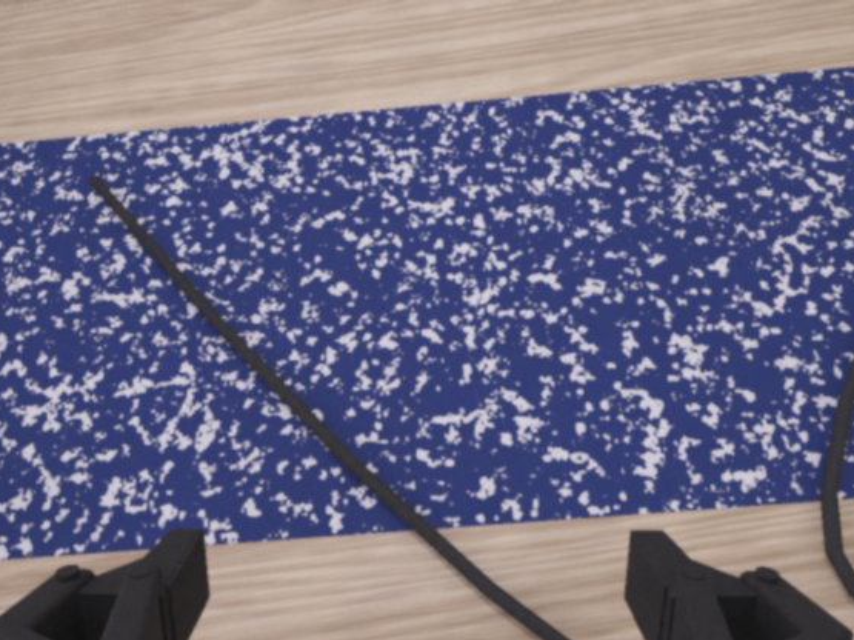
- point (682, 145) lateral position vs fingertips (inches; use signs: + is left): -5
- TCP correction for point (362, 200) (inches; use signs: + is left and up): [1, 3]
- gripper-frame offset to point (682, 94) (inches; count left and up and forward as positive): [-5, 5, 9]
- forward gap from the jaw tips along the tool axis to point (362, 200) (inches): 8
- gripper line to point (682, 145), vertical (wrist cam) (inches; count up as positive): 4
